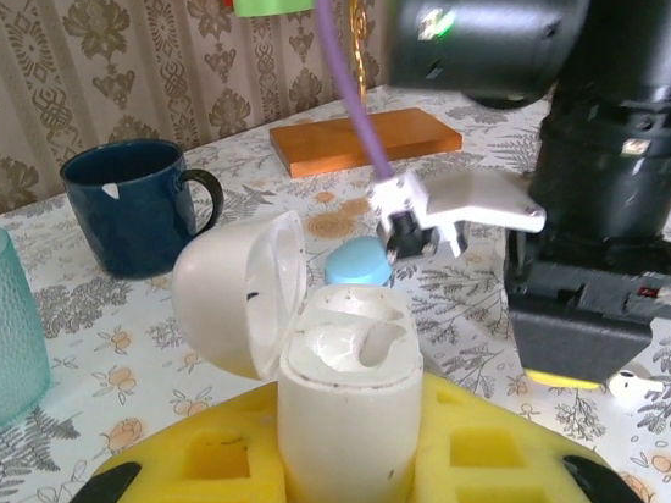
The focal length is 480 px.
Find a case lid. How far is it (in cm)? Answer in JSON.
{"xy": [242, 274], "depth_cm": 6.4}
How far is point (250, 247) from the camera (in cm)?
6.7
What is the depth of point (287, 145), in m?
0.562
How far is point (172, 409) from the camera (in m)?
0.269
